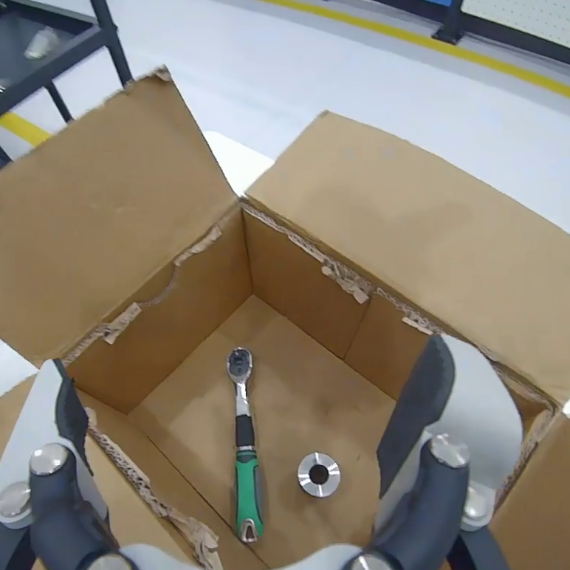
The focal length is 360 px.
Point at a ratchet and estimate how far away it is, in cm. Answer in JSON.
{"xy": [246, 444], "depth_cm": 36.6}
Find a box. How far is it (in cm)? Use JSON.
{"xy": [303, 297], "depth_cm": 38.1}
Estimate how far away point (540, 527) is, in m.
0.187
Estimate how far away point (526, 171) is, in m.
1.358
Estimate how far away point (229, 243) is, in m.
0.356
